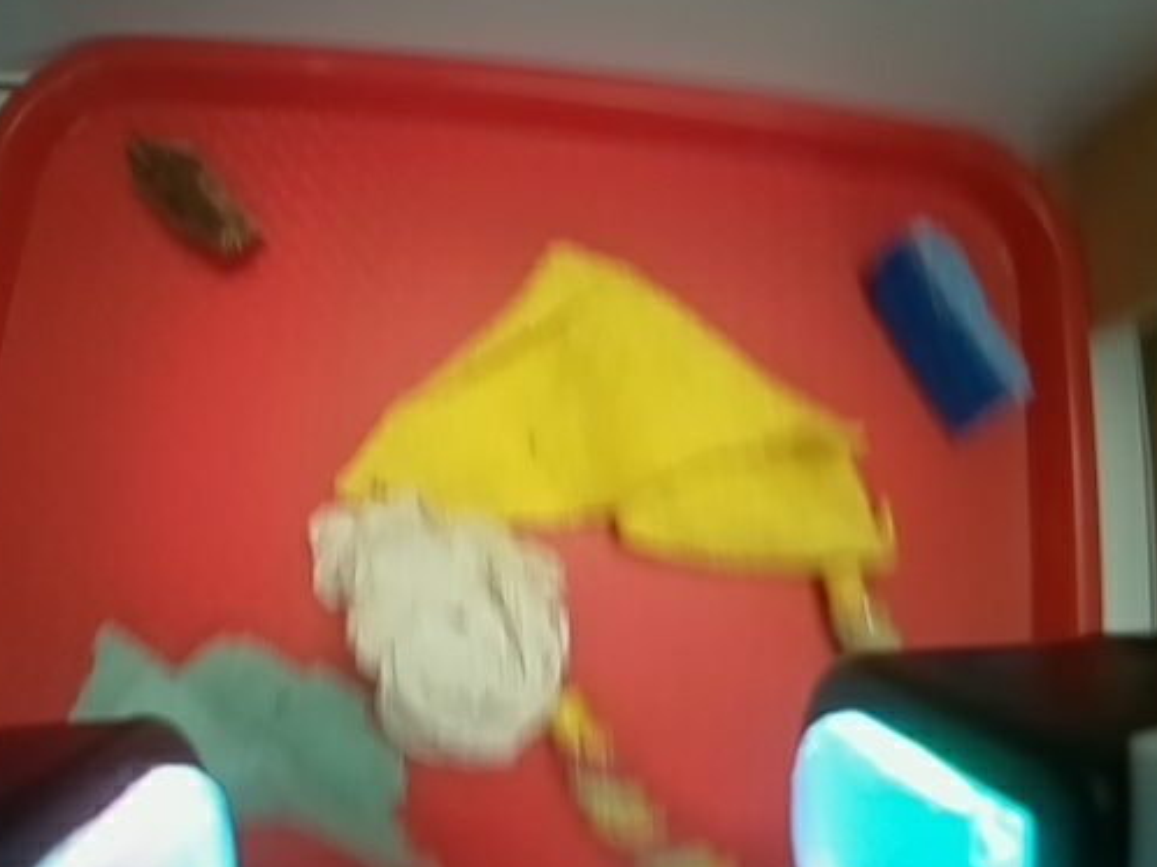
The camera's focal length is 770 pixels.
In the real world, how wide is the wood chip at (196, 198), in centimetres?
2.3

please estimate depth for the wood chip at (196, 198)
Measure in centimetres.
25.8

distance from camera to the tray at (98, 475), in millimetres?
255

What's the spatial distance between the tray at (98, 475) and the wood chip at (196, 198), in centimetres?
10.0

